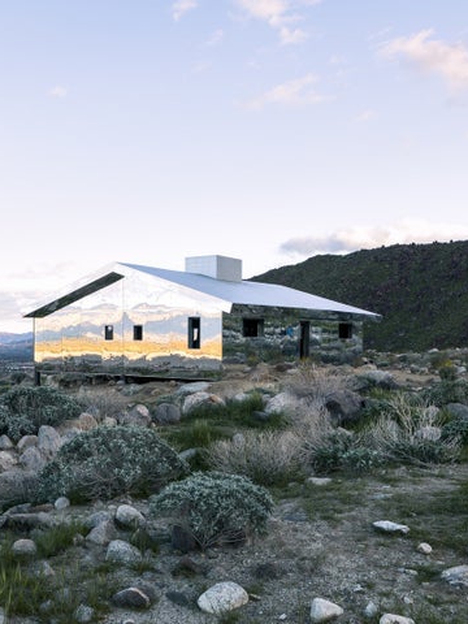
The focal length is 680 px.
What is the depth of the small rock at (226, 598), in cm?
421.5
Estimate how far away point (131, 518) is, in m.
5.801
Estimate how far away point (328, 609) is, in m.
4.008
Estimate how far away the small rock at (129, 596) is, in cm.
426.2
